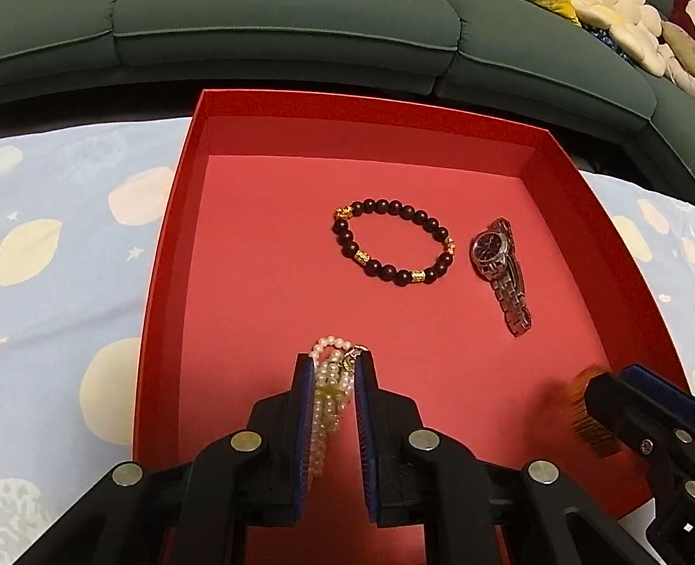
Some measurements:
Estimate the camera's range to point (428, 236). I need it in cm. Roughly is fine.
Answer: 22
Taking the red tray near (159, 258) as the closer one, how much farther is the silver watch near (490, 251)? I need it in cm. Roughly is fine.
Answer: 9
What depth would a depth sensor at the camera report for the green sofa near (271, 14)? I need it in cm. Roughly is fine.
Answer: 57
Say how much deeper point (74, 31) sits than point (483, 358). I need it in cm. Roughly is fine.
Answer: 31
what is distance of point (624, 190) to the camera
I need it in cm. Roughly is fine.
Answer: 32
From the camera, how far is point (87, 103)? I need it in cm. Roughly is fine.
Answer: 83
Guess how far point (72, 459) is from the lens. I need it in cm. Roughly is fine.
Answer: 12
In this picture, how far from the camera is point (174, 367)? I need it in cm. Roughly is fine.
Answer: 14
